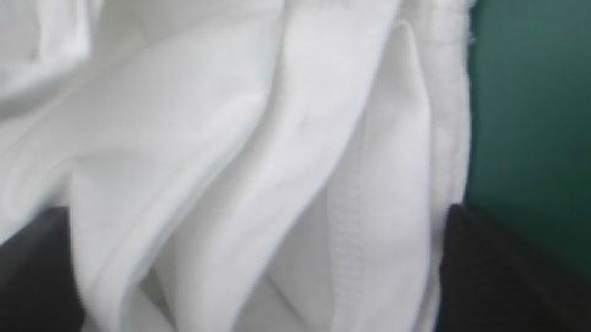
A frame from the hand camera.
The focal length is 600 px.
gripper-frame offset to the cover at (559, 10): 5.6 centimeters right, 4.7 centimeters up, 0.9 centimeters forward
